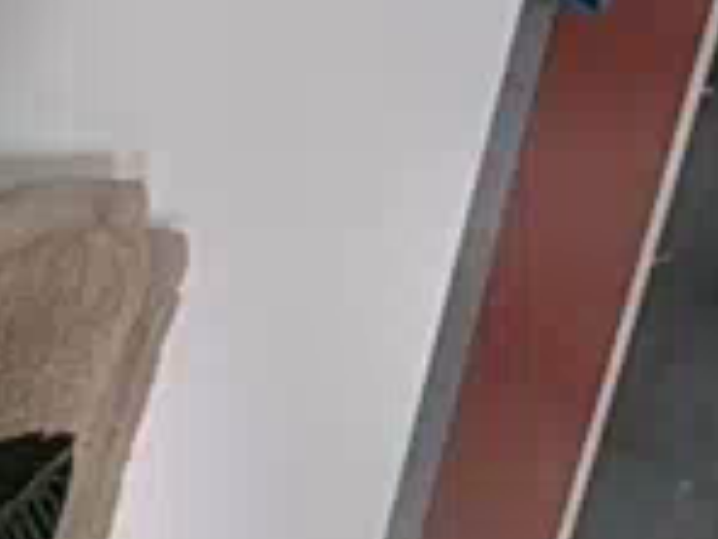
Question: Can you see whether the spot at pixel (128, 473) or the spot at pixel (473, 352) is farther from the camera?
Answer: The spot at pixel (473, 352).

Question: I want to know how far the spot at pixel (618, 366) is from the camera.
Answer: 318 centimeters.

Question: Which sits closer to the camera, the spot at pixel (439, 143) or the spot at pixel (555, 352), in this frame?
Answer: The spot at pixel (439, 143).

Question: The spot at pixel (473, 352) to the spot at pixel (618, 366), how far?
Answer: 95 centimeters.

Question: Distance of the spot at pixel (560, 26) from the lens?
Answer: 216 centimeters.

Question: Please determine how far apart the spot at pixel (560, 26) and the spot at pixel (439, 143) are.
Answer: 183 centimeters.

